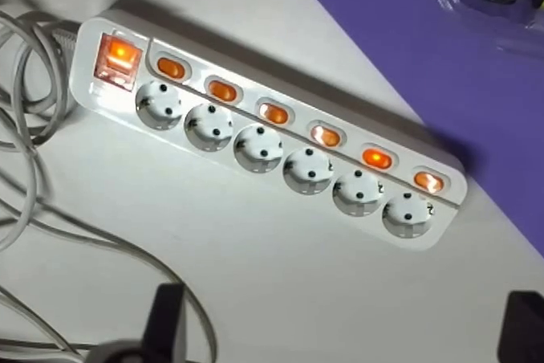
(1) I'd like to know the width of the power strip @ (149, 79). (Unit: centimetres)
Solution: about 7.7 centimetres
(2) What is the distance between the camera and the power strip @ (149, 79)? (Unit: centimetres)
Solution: about 44.7 centimetres
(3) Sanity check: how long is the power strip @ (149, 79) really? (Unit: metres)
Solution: about 0.314 metres
